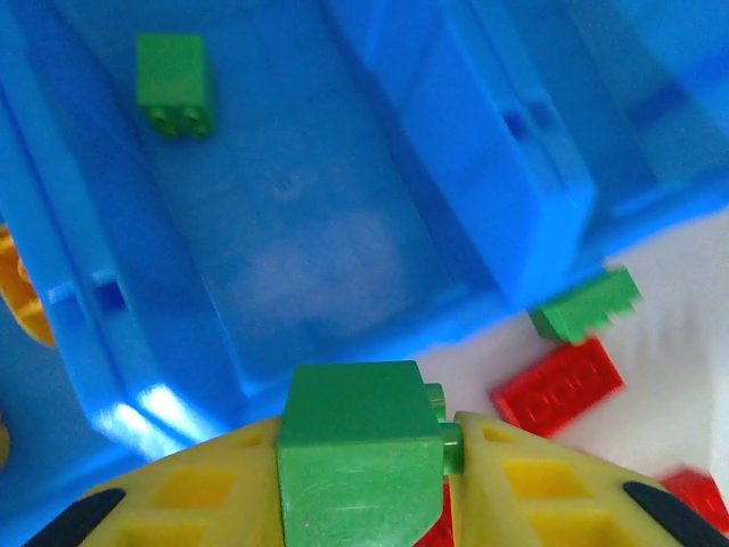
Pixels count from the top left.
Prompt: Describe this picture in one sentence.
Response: A gripper with yellow fingers holds a green toy brick near blue plastic bins, with another green brick inside one bin and red and green bricks on the white surface beside it.

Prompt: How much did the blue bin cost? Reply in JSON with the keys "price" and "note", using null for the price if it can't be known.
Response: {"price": null, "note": "The photo doesn't show what the blue bin cost, so I can't tell."}

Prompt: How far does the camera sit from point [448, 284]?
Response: 25.2 cm

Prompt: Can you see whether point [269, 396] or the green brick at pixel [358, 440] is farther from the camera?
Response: point [269, 396]

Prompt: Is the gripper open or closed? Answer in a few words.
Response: Closed around a green brick.

